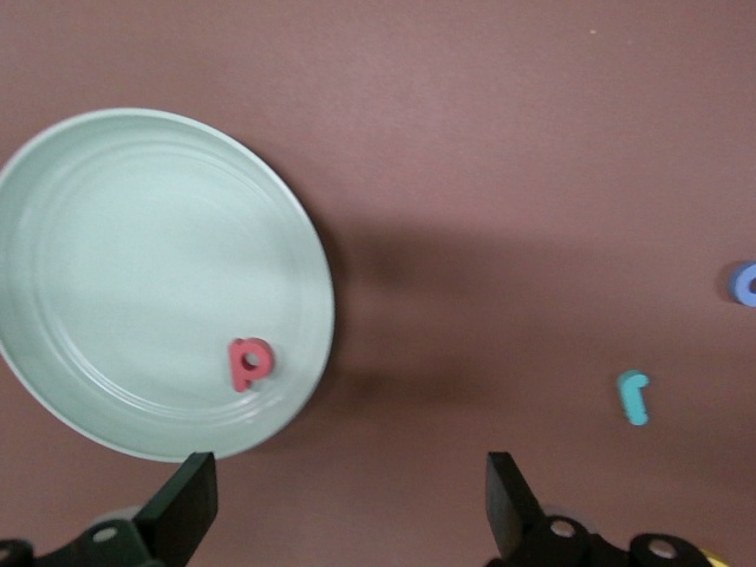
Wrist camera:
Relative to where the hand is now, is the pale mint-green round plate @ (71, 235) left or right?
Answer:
Left, as far as I can tell.
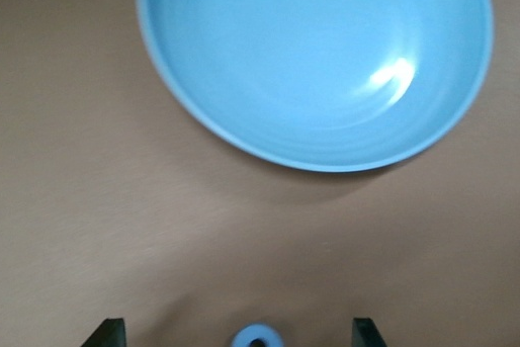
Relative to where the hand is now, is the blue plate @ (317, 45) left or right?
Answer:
Right, as far as I can tell.
